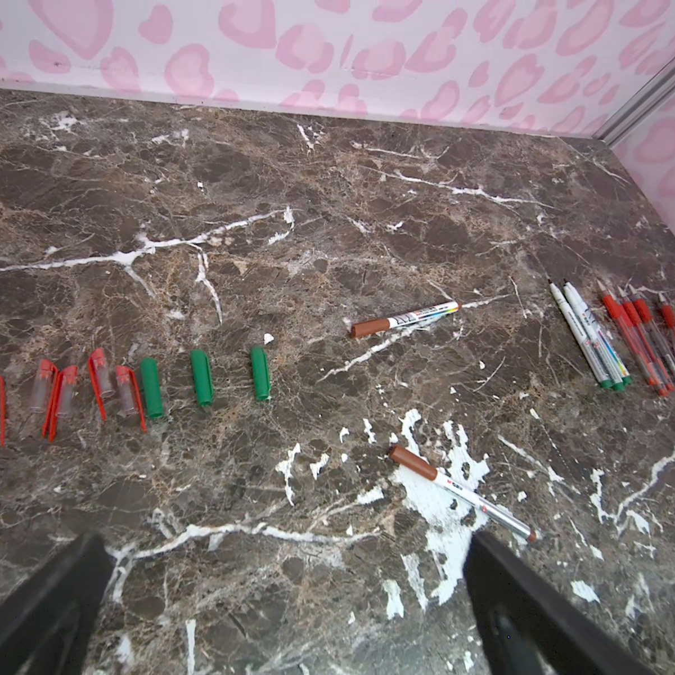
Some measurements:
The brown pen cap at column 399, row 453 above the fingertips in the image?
Yep
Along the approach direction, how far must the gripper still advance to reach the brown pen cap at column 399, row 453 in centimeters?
18.1 centimetres
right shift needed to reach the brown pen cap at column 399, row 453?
Yep
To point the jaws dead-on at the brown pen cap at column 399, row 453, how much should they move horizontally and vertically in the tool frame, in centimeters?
Right by 10.2 centimetres / down by 13.7 centimetres
